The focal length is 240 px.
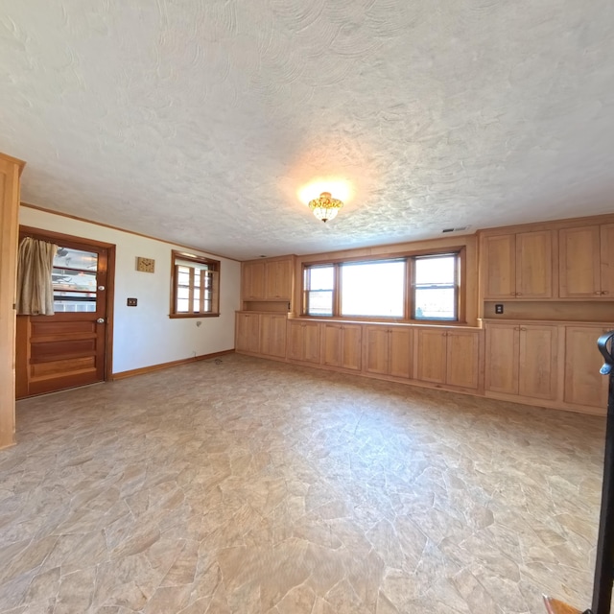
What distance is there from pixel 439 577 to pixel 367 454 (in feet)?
3.06

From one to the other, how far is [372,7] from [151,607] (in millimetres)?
2570

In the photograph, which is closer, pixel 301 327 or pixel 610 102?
pixel 610 102

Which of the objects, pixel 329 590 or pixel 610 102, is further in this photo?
pixel 610 102

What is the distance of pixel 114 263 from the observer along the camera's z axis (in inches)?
149

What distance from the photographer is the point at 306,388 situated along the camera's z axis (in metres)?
3.67

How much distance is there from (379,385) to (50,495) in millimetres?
3684

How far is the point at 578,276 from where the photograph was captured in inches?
118

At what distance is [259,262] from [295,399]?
379cm

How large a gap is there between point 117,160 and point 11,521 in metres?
2.53

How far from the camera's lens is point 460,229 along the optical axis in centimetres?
356

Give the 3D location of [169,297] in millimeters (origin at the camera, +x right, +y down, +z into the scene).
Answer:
(-2684, -178, 4641)

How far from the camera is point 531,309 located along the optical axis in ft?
11.3

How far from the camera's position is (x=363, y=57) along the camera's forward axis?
1124 mm

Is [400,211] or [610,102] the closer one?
[610,102]

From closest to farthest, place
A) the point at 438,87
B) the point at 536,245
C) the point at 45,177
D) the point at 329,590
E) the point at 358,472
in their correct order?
1. the point at 329,590
2. the point at 438,87
3. the point at 358,472
4. the point at 45,177
5. the point at 536,245

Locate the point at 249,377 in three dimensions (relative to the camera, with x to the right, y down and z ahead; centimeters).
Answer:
(-99, 123, 414)

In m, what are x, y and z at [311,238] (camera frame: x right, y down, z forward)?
(0.08, -1.20, 4.18)

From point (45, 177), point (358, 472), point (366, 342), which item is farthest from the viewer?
point (366, 342)

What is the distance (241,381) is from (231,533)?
2702 millimetres

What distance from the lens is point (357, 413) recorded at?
2807 mm

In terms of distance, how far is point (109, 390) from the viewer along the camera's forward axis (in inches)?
132

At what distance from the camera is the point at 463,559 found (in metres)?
1.18
